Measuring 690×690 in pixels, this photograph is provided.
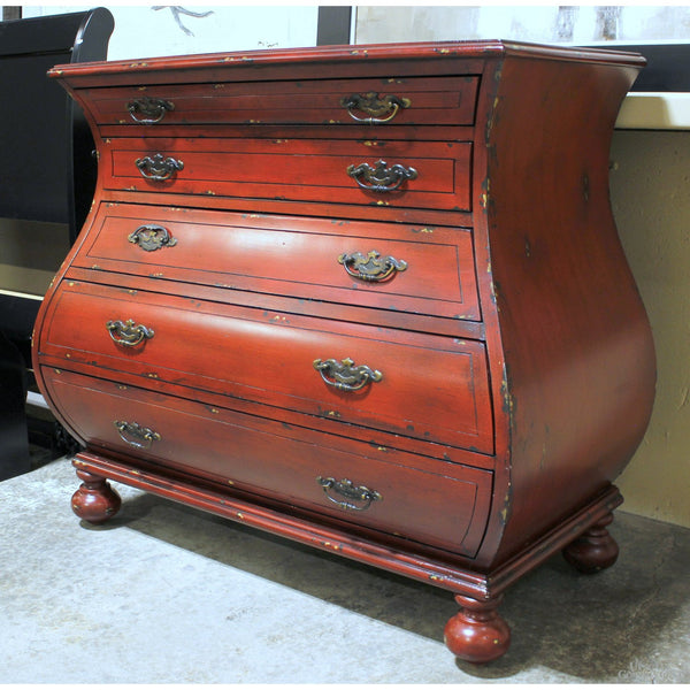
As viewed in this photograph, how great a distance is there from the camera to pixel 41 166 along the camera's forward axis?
248cm

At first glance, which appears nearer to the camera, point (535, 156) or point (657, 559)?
point (535, 156)

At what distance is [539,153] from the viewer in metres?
1.59

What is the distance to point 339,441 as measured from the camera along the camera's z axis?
62.6 inches

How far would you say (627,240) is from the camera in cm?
213

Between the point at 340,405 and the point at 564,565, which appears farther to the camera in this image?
the point at 564,565

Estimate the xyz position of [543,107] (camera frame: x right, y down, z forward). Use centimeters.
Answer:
(35, -42, 154)

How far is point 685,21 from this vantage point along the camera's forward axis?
192 centimetres

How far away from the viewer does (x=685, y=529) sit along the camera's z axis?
2172mm

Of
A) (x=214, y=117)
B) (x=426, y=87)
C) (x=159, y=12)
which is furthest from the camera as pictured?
(x=159, y=12)

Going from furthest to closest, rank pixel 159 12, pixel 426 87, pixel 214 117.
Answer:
pixel 159 12 → pixel 214 117 → pixel 426 87

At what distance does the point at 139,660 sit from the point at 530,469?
2.61ft

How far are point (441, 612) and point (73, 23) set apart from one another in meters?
1.76

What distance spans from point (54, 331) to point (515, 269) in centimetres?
109

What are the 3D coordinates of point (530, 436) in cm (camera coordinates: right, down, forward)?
(31, 15, 145)

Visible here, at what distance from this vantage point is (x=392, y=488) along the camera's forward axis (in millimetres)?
1558

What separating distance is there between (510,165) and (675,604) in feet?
3.31

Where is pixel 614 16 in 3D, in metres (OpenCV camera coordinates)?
(0.63, -0.77, 2.01)

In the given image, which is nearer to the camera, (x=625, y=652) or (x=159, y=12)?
(x=625, y=652)

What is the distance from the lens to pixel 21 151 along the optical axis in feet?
8.27

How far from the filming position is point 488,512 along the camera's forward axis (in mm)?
1457

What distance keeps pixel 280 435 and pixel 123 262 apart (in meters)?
0.56

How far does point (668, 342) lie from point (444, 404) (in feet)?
3.05
